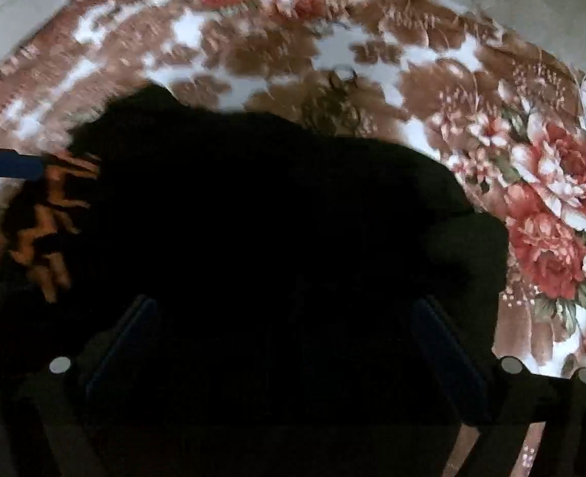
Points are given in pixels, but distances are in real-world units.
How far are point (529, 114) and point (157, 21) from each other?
2.201ft

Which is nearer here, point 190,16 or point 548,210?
point 548,210

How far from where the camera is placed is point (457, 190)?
26.9 cm

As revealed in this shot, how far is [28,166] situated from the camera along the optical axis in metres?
0.144

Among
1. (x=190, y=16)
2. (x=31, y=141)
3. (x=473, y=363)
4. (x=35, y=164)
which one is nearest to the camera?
(x=473, y=363)

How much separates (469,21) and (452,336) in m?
0.530

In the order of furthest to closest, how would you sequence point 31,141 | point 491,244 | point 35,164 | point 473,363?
point 31,141
point 491,244
point 35,164
point 473,363

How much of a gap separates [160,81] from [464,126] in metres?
0.433

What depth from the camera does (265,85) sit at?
39.0 cm

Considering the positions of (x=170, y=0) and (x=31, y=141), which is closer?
(x=31, y=141)

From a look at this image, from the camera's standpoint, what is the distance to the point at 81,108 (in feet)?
1.212

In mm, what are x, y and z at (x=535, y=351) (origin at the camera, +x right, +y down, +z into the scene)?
(242, 120, 228)

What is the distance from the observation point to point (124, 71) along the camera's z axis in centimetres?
40.9

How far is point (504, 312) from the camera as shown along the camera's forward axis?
0.823ft

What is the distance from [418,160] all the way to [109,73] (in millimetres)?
499

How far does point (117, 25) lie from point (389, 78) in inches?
22.48

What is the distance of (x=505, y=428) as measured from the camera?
4.8cm

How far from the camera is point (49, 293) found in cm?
21.9

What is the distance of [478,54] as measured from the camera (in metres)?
0.361

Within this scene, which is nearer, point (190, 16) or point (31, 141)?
point (31, 141)

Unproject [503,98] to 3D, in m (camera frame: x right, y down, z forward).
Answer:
(0.307, -0.194, 0.342)

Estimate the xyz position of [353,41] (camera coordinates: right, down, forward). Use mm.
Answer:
(97, -304, 409)

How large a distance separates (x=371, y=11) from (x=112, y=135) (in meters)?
0.452
